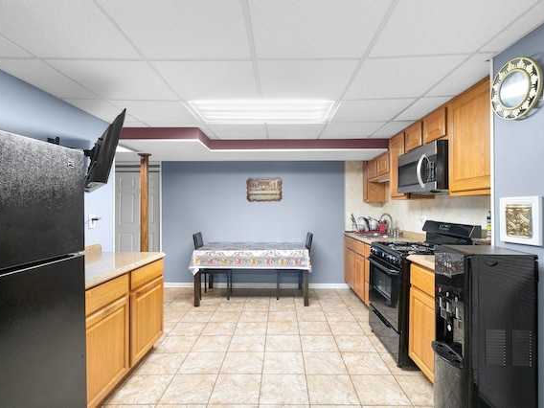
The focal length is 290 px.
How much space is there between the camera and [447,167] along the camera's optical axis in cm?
249

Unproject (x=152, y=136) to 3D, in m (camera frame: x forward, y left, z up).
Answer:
(3.46, 1.40, 0.79)

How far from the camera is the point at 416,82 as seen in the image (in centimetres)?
215

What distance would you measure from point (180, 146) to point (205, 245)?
1711 mm

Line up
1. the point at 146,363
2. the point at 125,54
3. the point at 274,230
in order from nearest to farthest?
the point at 125,54 < the point at 146,363 < the point at 274,230

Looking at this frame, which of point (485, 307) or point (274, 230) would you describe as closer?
point (485, 307)

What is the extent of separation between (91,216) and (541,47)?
3533 mm

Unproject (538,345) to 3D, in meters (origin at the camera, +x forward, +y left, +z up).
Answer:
(1.47, -1.36, -0.72)

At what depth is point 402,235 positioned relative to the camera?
4.28 metres

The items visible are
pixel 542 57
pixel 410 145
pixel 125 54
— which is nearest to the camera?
pixel 542 57

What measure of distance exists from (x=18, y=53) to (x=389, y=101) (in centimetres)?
264

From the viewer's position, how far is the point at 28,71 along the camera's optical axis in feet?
6.62

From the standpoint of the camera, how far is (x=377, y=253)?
3.09 meters

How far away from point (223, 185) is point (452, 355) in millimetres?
4115

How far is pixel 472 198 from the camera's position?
9.19 feet

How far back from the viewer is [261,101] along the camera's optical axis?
2.65m

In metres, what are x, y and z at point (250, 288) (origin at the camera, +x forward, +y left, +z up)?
(4.98, 0.36, -1.44)

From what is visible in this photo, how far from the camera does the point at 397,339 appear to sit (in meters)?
2.55

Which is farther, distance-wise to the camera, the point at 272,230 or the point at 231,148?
the point at 272,230

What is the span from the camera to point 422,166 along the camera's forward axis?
2727 millimetres

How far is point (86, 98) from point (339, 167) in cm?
376

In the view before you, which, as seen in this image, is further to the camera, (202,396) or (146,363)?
(146,363)

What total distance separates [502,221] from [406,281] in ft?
3.25
